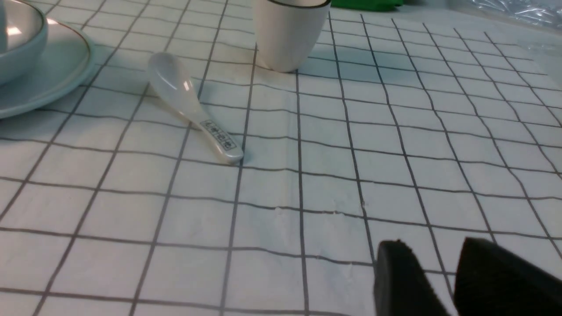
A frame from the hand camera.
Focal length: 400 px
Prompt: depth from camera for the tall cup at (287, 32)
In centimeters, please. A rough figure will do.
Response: About 38 centimeters.

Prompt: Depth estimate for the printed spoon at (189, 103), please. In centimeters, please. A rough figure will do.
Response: About 34 centimeters.

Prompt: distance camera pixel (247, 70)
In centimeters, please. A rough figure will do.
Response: About 41 centimeters.

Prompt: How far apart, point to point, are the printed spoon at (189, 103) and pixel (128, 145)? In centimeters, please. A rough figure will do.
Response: About 7 centimeters.

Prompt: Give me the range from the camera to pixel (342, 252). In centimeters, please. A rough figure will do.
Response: About 26 centimeters.

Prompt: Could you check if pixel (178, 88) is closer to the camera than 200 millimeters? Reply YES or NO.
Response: NO.

